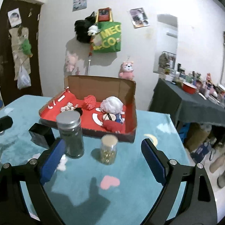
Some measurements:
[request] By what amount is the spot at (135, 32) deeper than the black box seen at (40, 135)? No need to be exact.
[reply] 75 centimetres
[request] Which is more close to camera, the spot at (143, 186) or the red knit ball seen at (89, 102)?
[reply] the spot at (143, 186)
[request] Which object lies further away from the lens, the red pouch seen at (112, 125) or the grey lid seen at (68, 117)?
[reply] the red pouch
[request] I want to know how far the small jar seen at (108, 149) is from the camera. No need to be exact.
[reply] 23 centimetres
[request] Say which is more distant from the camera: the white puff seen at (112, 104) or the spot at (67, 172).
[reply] the white puff seen at (112, 104)
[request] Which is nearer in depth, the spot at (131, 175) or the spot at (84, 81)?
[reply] the spot at (131, 175)
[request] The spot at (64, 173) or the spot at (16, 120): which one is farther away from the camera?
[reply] the spot at (16, 120)
